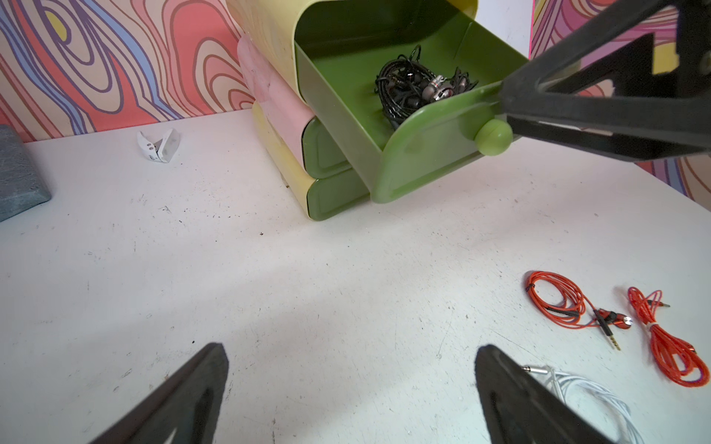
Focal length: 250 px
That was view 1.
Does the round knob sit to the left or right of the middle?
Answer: right
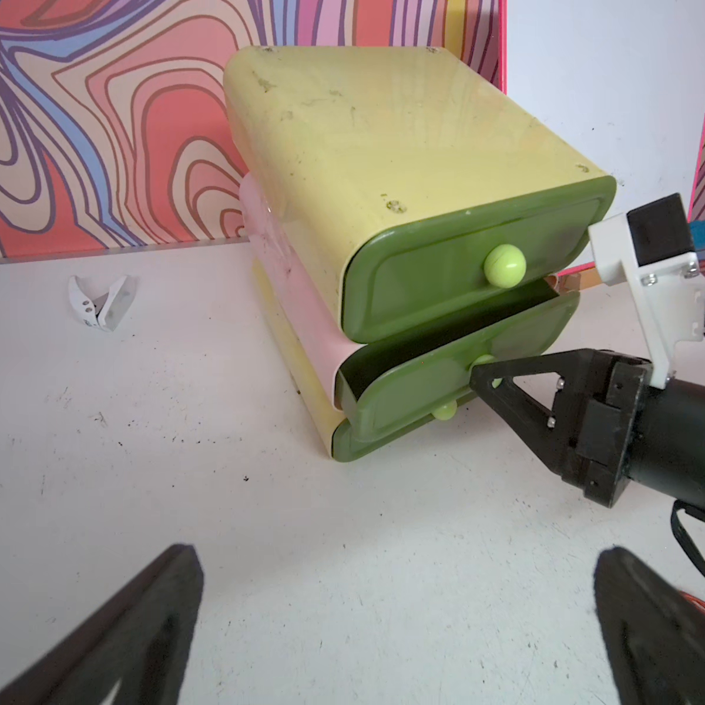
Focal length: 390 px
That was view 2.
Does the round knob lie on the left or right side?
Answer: right
